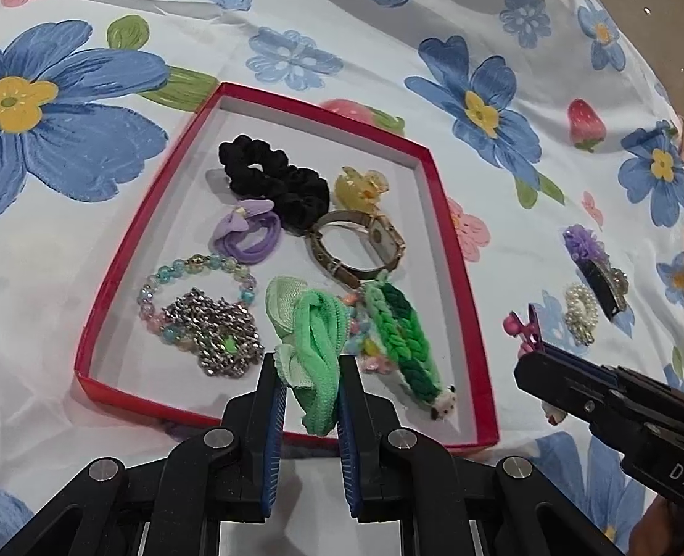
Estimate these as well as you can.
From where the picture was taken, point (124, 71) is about 26.0 cm away.
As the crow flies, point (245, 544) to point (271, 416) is 6.5 cm.
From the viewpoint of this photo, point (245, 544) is 10.7 cm away.
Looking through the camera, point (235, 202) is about 24.7 cm away.
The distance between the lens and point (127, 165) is 21.9 cm.
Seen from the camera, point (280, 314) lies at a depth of 11.8 cm.
